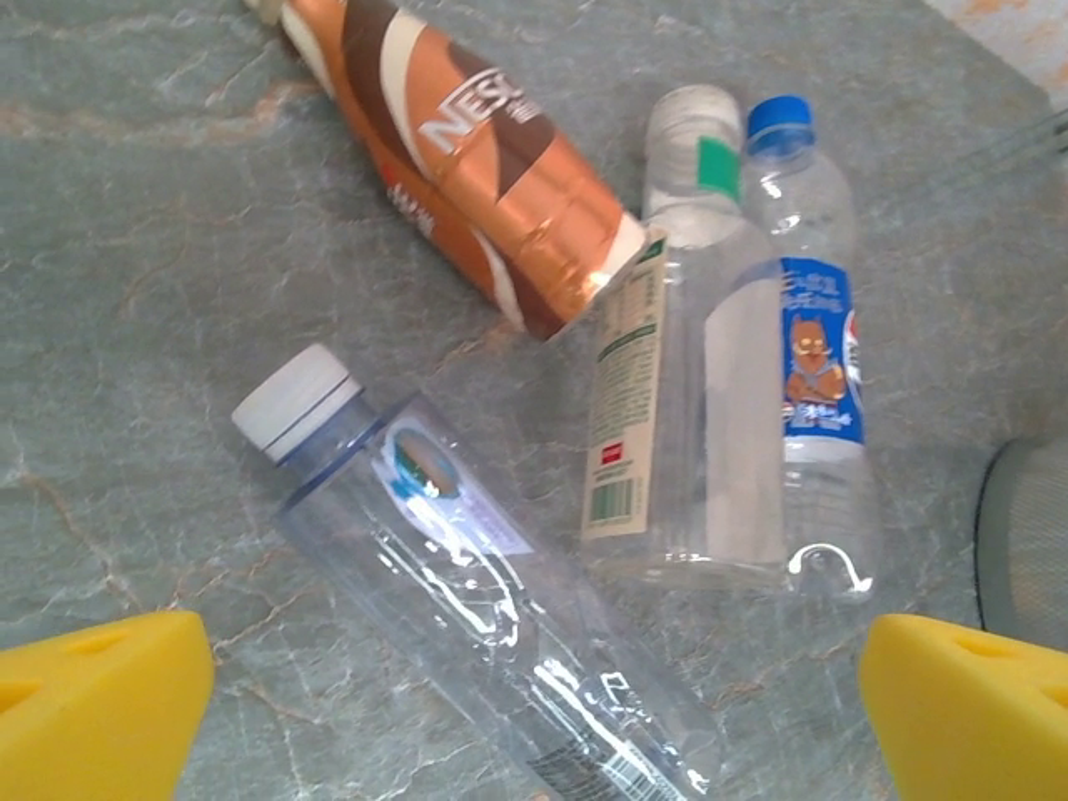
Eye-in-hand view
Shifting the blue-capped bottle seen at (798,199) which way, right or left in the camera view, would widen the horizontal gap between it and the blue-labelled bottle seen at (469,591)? Right
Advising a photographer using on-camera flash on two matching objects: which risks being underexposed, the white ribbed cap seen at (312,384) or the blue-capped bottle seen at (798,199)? The blue-capped bottle
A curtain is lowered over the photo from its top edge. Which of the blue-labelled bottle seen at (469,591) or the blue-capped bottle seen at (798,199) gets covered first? The blue-capped bottle
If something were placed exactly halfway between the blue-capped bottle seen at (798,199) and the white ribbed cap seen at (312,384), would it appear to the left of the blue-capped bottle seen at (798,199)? Yes
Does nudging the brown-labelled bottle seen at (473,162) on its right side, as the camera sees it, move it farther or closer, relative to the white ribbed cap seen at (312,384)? Closer
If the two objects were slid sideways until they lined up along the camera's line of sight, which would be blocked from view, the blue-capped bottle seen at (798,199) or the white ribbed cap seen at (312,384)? The blue-capped bottle
